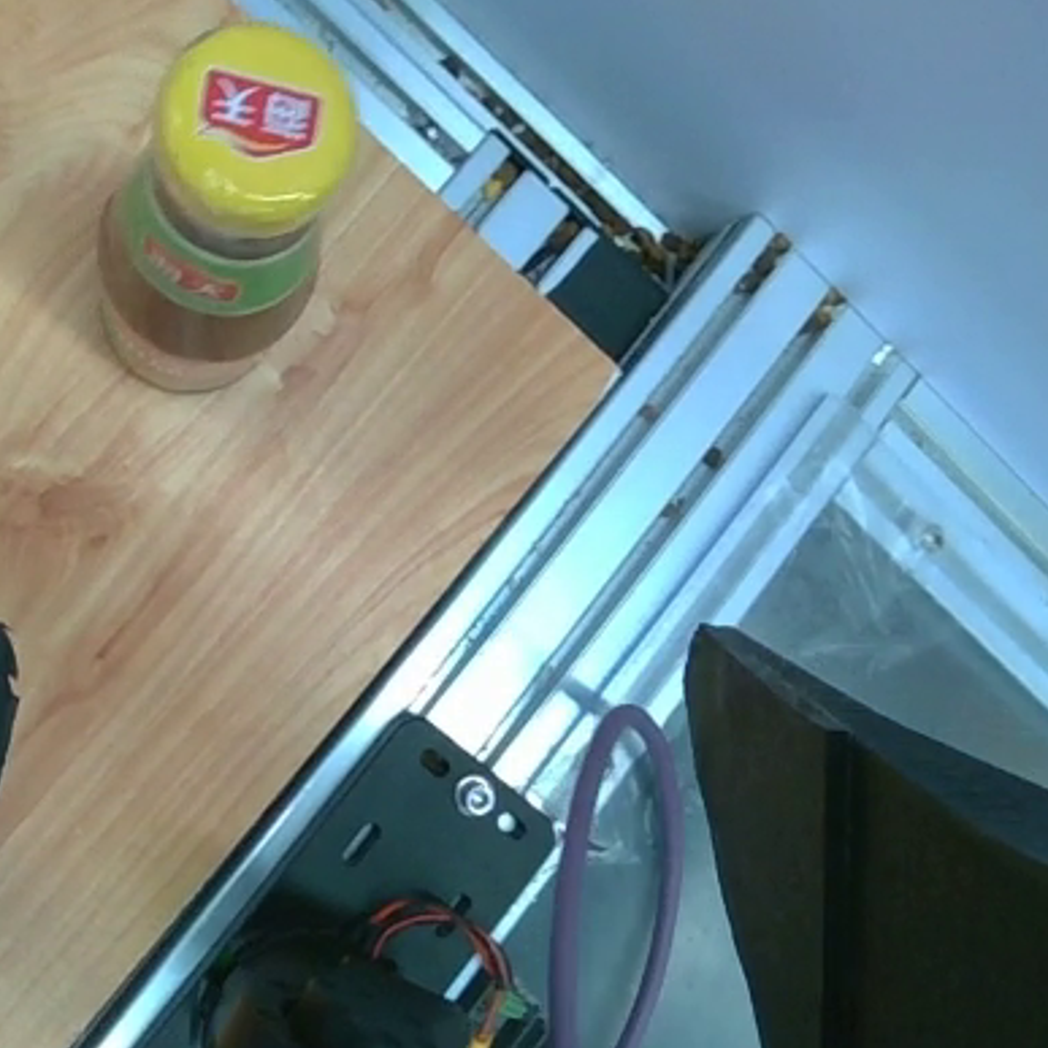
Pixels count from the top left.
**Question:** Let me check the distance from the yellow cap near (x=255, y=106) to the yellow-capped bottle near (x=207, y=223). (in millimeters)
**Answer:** 21 millimeters

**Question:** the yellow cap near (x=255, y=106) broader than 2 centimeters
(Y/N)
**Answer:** Y

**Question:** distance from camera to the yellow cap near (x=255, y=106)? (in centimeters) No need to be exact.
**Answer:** 18 centimeters

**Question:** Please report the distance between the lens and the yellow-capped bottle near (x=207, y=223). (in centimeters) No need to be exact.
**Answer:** 19 centimeters

